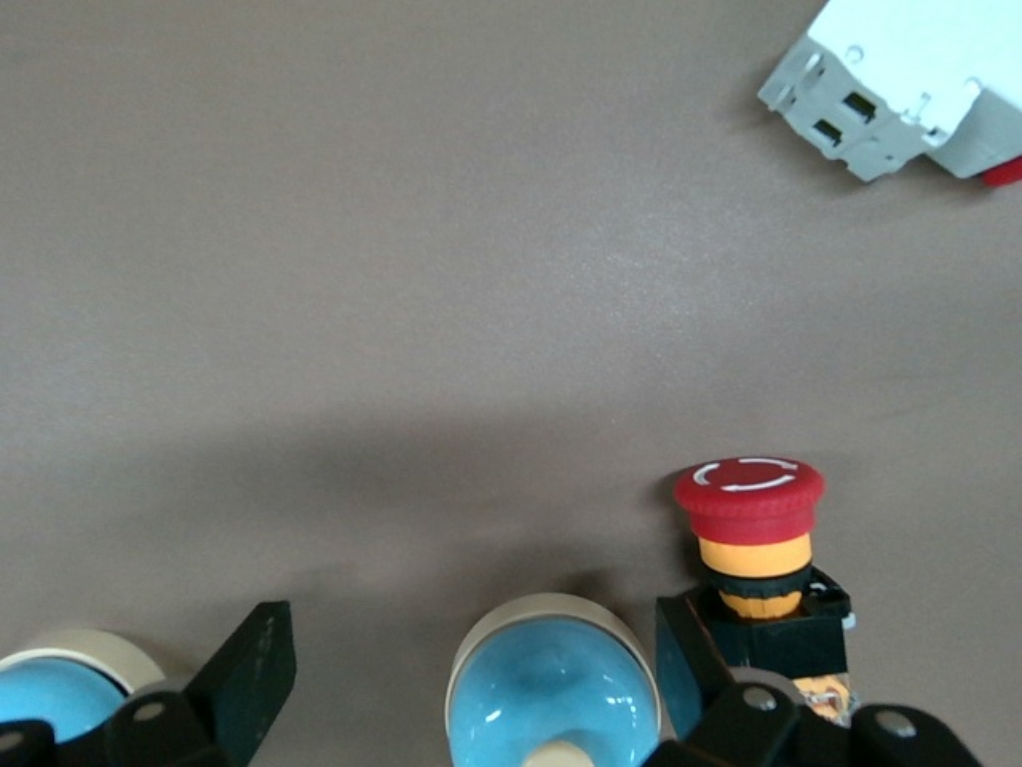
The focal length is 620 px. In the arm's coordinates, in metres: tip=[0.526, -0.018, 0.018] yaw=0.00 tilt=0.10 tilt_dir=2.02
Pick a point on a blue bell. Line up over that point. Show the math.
Blue bell: at (553, 681)
Going straight down, the gripper lands at: (482, 578)
Gap right in the picture ≈ 0.021 m
Gap up in the picture ≈ -0.017 m
Picture right, in the arm's axes = (cos(yaw), sin(yaw)) = (cos(0.00), sin(0.00)) = (1.000, 0.000)
Picture up, in the arm's axes = (-sin(yaw), cos(yaw)) = (0.000, 1.000)
Move = gap right · picture right + gap up · picture up = 0.021 · (1.000, 0.000) + (-0.017) · (0.000, 1.000) = (0.021, -0.017) m
Goal = tip + move = (0.526, -0.018) + (0.021, -0.017) = (0.547, -0.035) m
Length of the move = √(0.021² + (-0.017)²) = 0.027 m
Already lined up (within 0.02 m)? 0.027 ≥ 0.02, so no
